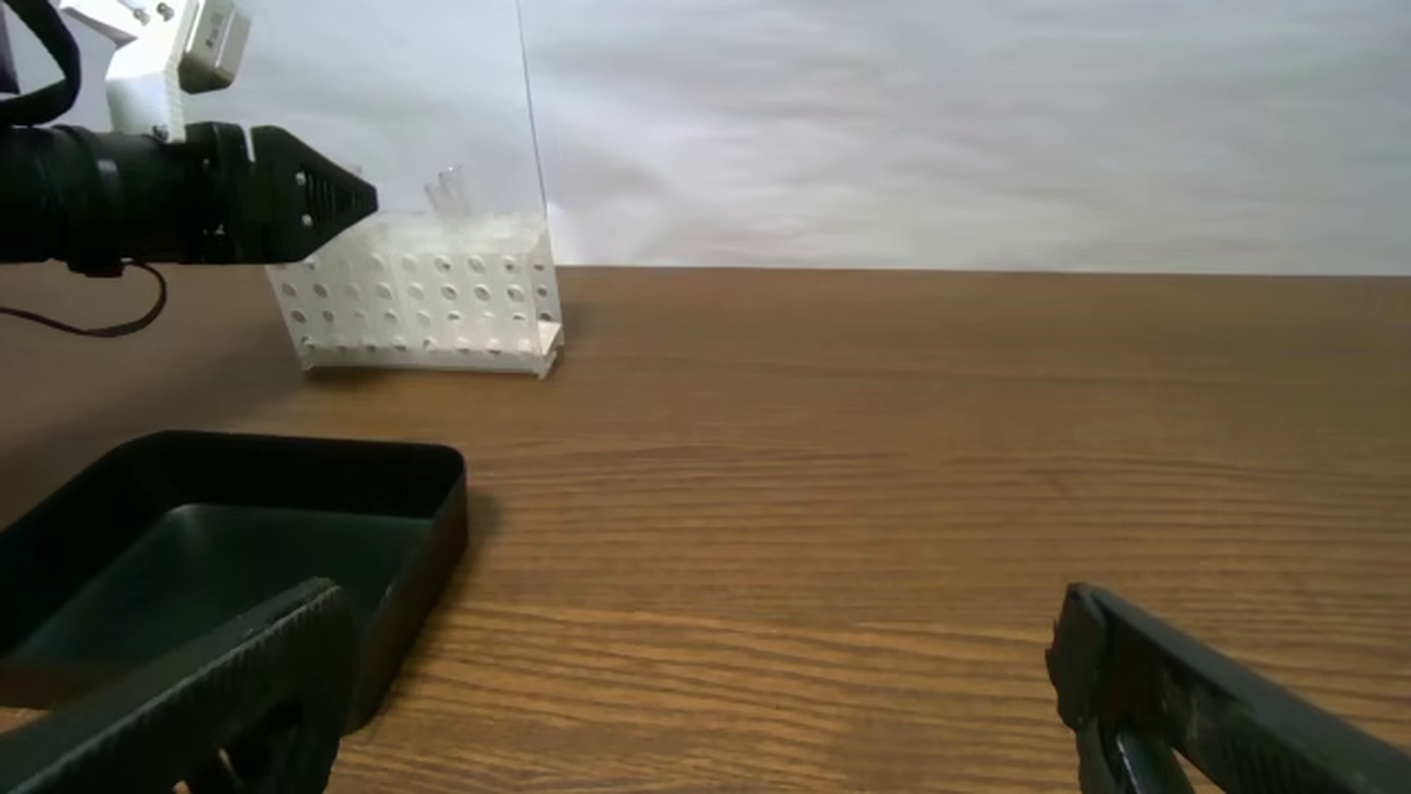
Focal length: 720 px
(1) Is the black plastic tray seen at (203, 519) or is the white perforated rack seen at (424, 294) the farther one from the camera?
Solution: the white perforated rack
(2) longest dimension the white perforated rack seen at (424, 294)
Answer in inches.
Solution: approximately 7 inches
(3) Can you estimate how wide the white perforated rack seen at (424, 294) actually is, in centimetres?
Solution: approximately 10 centimetres
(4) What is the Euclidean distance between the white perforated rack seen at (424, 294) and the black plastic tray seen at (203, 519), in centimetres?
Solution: approximately 18 centimetres
